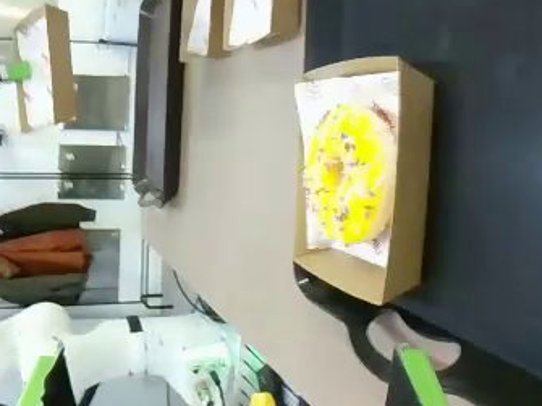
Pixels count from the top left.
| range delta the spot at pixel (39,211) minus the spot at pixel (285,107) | 343.8 cm |
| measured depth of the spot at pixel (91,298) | 432.2 cm |
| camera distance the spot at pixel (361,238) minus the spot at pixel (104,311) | -399.8 cm |
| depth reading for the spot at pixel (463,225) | 32.4 cm |
